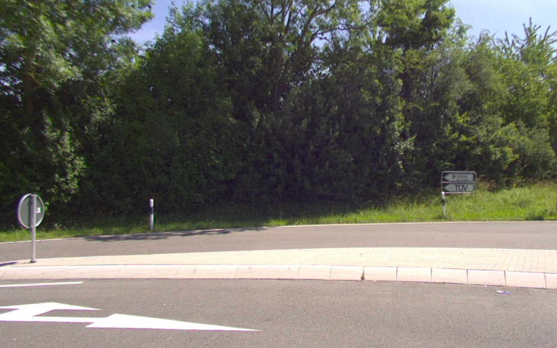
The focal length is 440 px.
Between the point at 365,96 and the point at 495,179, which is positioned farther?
the point at 495,179

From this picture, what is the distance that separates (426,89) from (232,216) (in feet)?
37.1

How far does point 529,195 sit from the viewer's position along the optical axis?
60.7ft

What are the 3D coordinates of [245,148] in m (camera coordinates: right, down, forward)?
(-1.31, -1.03, 18.17)

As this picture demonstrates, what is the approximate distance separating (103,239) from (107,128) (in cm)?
573

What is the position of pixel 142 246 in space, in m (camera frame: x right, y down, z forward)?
(-3.39, 1.77, 11.39)

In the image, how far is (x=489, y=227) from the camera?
13.1 metres

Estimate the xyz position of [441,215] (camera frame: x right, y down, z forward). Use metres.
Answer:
(6.07, 1.50, 15.77)

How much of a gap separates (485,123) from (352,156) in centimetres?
743

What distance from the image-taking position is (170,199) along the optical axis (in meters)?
17.3

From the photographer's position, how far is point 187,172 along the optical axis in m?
17.6

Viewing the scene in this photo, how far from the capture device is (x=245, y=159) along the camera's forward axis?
18.4m

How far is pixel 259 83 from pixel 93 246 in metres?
9.84

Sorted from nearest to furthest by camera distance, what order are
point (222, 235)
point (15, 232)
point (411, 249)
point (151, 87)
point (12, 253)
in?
point (411, 249)
point (12, 253)
point (222, 235)
point (15, 232)
point (151, 87)

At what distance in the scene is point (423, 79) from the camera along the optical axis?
2141 centimetres

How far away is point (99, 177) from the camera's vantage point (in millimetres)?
17002

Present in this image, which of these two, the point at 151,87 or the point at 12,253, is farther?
the point at 151,87

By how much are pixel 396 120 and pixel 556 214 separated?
738 centimetres

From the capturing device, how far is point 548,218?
1484 cm

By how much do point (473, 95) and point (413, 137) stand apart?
4.90 meters

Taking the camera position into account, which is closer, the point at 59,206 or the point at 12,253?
the point at 12,253

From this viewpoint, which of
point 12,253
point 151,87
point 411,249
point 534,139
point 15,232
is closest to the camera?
point 411,249

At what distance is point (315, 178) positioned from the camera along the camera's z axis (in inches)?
732
